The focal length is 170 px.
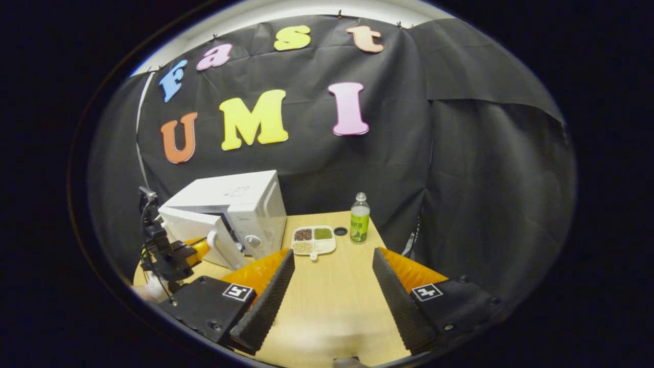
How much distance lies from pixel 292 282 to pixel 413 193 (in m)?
0.839

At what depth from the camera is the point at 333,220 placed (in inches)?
27.79

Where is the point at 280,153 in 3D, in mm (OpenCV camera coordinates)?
(-240, -189, 764)

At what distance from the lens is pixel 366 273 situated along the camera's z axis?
0.411m

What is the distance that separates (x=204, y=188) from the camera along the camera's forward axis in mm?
514

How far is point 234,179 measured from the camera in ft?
1.942

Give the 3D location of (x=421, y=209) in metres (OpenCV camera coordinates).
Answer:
(0.611, 0.168, 0.957)

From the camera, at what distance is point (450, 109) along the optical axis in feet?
1.788

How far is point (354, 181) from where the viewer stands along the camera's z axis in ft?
2.768

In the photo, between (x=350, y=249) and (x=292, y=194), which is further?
(x=292, y=194)

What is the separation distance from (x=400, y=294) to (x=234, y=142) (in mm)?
885

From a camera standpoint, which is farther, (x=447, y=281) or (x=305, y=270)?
(x=305, y=270)

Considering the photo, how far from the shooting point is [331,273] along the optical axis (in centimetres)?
42.5

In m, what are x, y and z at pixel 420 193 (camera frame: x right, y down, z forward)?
(0.568, 0.042, 0.905)

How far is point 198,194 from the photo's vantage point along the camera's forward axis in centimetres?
45.2

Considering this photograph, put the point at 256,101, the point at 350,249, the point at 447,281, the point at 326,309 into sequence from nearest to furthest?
the point at 447,281 < the point at 326,309 < the point at 350,249 < the point at 256,101

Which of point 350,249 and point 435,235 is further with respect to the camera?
point 435,235

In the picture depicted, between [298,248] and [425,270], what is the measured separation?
0.503 m

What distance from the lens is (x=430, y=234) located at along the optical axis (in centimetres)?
86.4

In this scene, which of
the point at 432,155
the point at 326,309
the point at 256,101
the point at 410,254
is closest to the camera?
the point at 326,309

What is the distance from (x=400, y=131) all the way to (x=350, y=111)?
283mm

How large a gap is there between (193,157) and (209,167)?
135 millimetres

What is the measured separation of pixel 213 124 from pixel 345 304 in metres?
1.011
